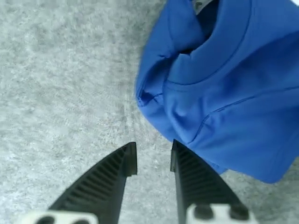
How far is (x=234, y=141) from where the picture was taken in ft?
0.604

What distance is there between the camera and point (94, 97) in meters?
0.176

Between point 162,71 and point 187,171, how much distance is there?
87 mm

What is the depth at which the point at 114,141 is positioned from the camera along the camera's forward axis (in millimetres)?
190

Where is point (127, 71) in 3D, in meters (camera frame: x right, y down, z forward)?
(-0.017, -0.033, 0.168)

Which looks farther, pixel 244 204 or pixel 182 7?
pixel 244 204

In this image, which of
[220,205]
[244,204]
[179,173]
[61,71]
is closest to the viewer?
[220,205]

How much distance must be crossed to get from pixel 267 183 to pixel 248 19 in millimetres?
153

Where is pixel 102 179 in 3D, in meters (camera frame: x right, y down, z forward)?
(-0.021, 0.031, 0.097)

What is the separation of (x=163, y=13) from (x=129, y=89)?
0.062 m

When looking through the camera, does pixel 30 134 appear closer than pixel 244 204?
Yes

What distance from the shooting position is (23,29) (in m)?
0.158

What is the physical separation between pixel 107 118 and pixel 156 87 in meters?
0.050

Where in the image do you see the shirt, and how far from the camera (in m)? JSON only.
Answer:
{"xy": [224, 93], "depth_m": 0.168}

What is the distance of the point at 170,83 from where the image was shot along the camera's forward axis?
16.3 centimetres

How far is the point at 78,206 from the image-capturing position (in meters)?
0.081

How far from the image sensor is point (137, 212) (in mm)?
219

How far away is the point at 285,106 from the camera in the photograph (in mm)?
174
